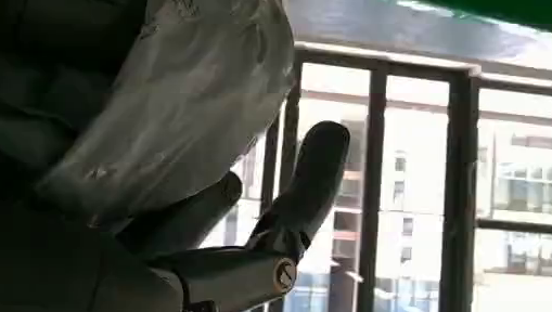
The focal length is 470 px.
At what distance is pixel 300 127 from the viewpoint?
285.6 cm

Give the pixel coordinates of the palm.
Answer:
(48,274)

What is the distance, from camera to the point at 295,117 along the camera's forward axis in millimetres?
2856

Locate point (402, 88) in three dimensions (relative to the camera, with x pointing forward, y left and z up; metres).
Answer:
(2.861, -0.760, 0.412)

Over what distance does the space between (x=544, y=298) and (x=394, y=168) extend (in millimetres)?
1158

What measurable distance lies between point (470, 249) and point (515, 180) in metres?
0.522

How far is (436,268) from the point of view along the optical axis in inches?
111.21

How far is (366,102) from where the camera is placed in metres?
2.874

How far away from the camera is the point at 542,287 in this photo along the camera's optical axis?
2.875 metres

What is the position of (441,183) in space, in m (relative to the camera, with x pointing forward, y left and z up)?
(2.848, -0.976, -0.160)

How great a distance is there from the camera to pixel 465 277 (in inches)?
108.04

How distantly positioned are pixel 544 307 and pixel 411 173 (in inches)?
43.07

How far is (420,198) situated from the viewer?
2.840m

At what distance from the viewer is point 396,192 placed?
111.75 inches

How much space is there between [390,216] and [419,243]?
22.5 centimetres
